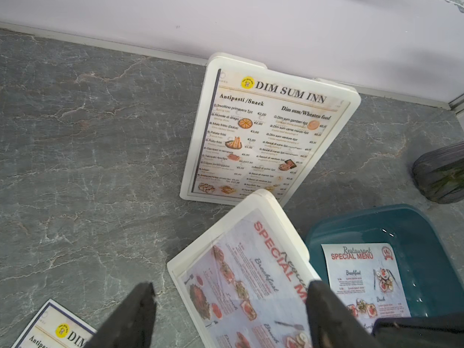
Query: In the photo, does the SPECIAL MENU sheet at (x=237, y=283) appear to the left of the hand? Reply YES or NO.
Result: NO
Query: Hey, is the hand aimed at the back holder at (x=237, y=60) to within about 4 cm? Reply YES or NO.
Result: NO
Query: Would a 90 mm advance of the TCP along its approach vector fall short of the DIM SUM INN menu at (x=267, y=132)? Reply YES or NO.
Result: YES
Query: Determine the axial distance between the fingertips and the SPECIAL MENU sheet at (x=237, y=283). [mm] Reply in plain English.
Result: Projected onto the approach axis, the distance from the fingertips to the SPECIAL MENU sheet at (x=237, y=283) comes to 101 mm.
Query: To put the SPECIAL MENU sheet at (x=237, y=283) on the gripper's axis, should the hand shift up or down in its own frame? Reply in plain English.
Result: In the gripper frame, pointing straight at the SPECIAL MENU sheet at (x=237, y=283) requires the gripper to move down.
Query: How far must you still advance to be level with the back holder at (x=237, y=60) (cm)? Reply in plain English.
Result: The approach-axis offset between the TCP and the back holder at (x=237, y=60) is 18.3 cm.
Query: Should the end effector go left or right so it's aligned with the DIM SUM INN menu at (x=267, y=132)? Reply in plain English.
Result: Horizontally, the DIM SUM INN menu at (x=267, y=132) is offset from the gripper to the right.
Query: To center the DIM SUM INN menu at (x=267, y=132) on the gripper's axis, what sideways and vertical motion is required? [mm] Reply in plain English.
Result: Aligning the claw with the DIM SUM INN menu at (x=267, y=132) in gripper coordinates takes 50 mm to the right and 24 mm down.
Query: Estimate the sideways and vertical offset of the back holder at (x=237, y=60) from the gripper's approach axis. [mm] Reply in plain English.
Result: In gripper coordinates, pointing the fingers straight at the back holder at (x=237, y=60) calls for a shift of 11 mm to the right and 56 mm up.
